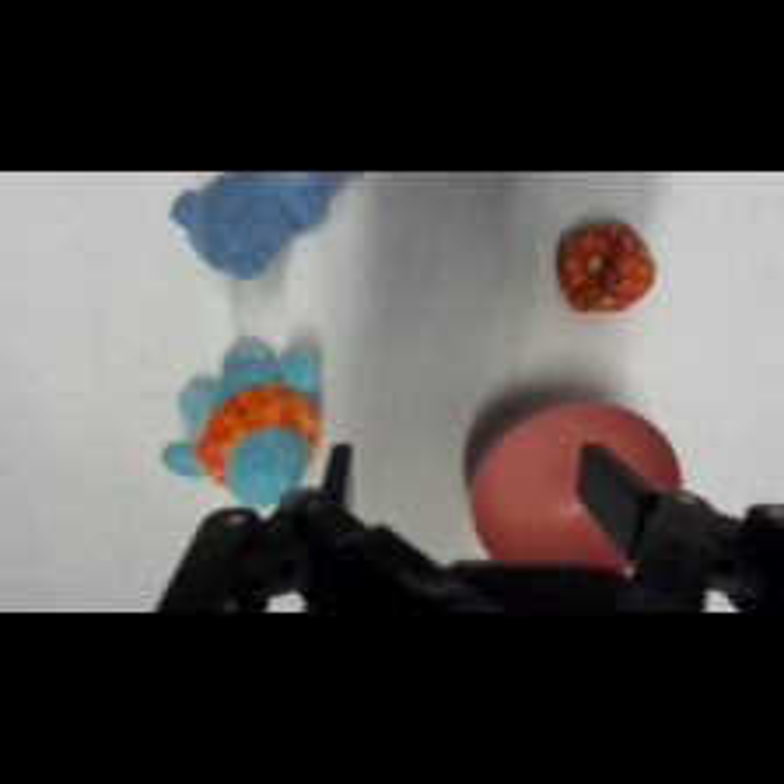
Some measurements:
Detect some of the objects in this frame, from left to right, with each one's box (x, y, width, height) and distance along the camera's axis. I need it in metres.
blue orange turtle plush: [161, 340, 161, 168], 0.332 m
blue teddy bear: [172, 172, 178, 108], 0.298 m
pink bowl: [472, 402, 210, 168], 0.422 m

